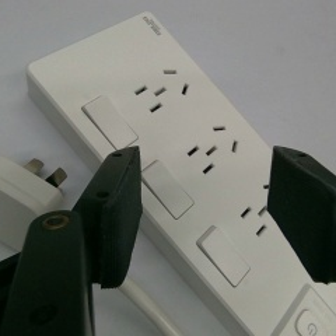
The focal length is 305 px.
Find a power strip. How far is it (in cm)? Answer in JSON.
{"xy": [196, 161], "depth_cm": 16.5}
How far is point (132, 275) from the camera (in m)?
0.158
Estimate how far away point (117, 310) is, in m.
0.151
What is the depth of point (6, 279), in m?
0.068
